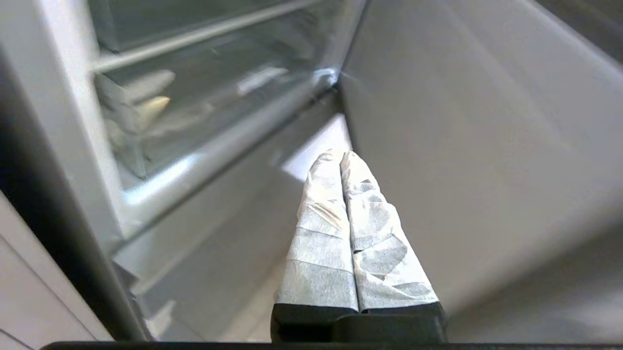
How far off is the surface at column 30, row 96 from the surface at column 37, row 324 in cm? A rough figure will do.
34

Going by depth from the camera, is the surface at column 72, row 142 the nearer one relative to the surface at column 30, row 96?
no

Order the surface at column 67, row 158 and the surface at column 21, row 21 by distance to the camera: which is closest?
surface at column 21, row 21

